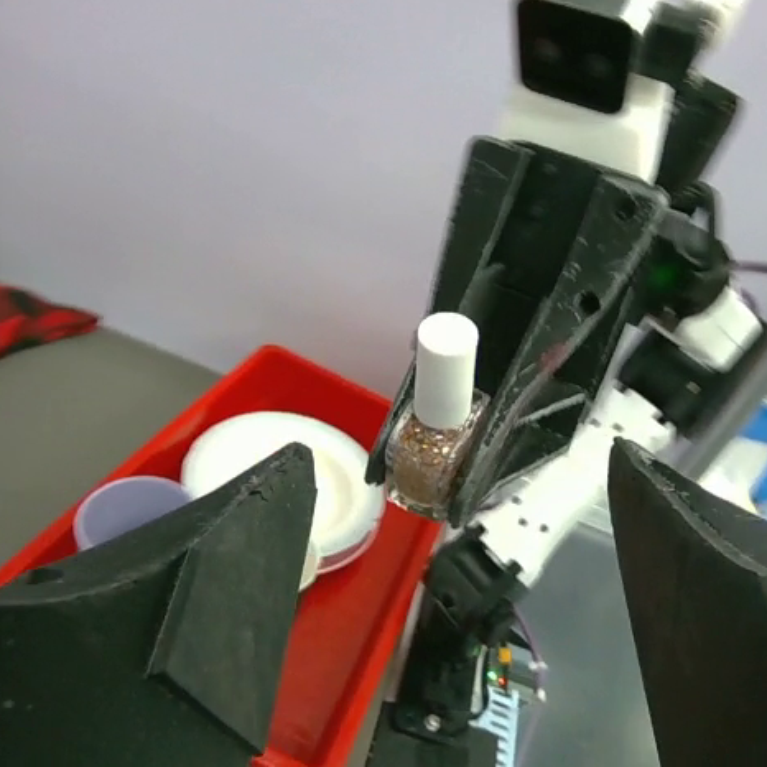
**in the photo, does the white cap at (448, 338) have to go down or up to get to the white plate at (349, 507)?**
down

**Which way does the white cap at (448, 338) need to move relative to the camera to reach the white plate at (349, 507), farther or closer?**
farther

**Is the white cap at (448, 338) thinner than 3 centimetres in width?**
yes

**If the red tray at (349, 622) were slid to the white cap at (448, 338), which way would it move in the image, down or up?**
up

**Relative to where the white cap at (448, 338) is, is the red tray at (349, 622) farther from the lens or closer to it?**
farther

